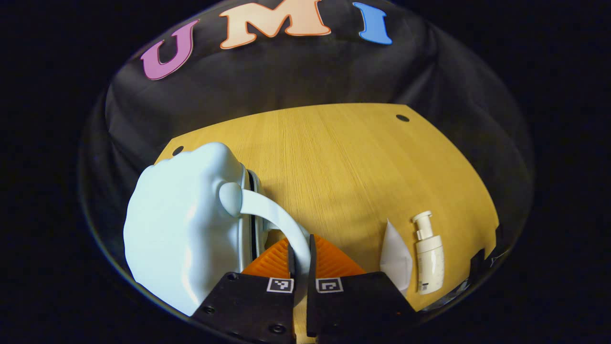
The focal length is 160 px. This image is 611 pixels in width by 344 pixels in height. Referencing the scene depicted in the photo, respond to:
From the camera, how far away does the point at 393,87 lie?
44.0cm

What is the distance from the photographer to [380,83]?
437mm

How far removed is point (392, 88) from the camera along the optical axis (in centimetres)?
44.7

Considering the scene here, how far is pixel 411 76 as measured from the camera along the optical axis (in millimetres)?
362
